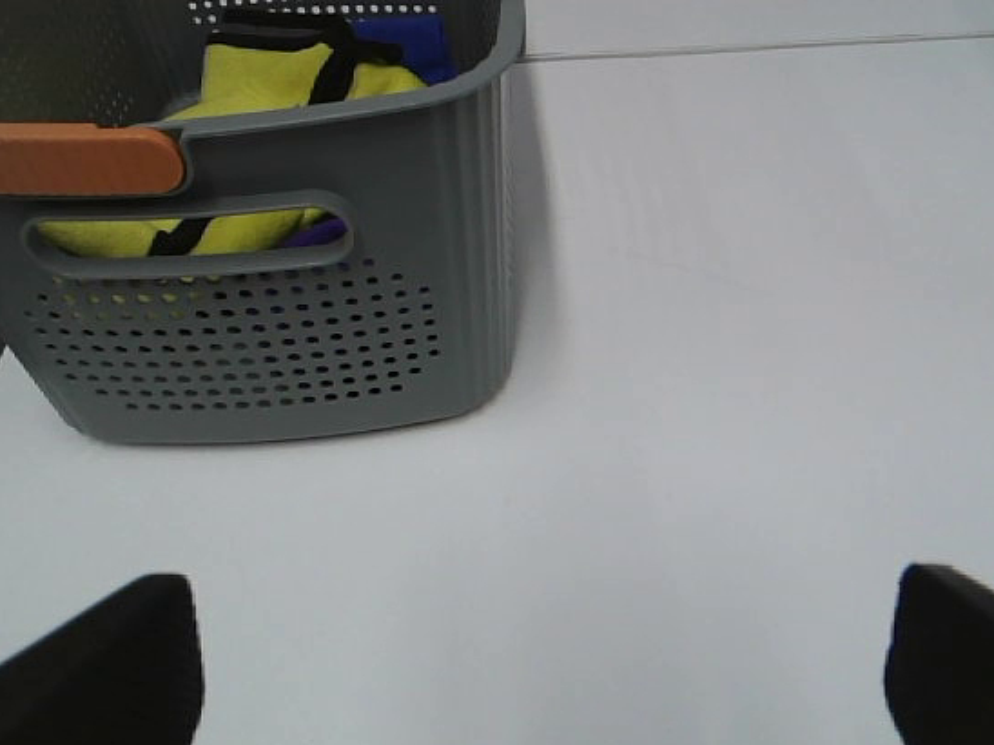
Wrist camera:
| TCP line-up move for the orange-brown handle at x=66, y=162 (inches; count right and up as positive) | -5.8, 1.6 |
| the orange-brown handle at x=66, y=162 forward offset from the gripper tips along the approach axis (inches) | 7.6 |
